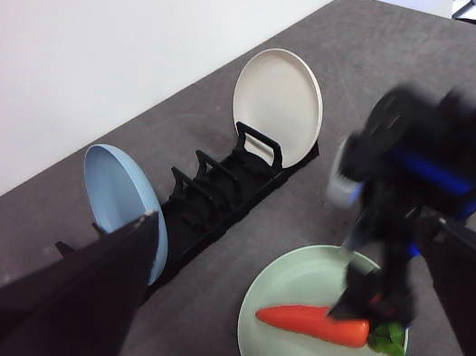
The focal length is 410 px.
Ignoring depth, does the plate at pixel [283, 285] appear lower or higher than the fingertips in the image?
Lower

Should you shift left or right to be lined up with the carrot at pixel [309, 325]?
Right

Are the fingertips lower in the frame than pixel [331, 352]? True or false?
False

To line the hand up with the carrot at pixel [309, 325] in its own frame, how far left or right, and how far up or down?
Right: 2.4 cm / down: 30.6 cm

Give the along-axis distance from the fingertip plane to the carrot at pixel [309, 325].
26.6 cm

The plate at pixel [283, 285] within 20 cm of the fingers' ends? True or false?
False

